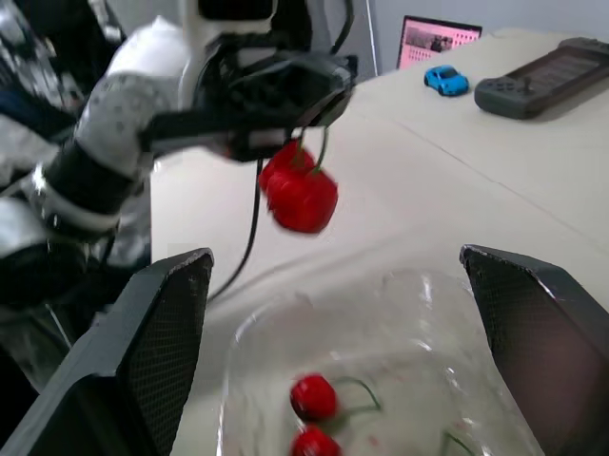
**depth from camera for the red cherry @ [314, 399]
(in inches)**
Depth: 9.7 inches.

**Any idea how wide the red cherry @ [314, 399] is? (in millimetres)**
Around 30 millimetres, I'd say.

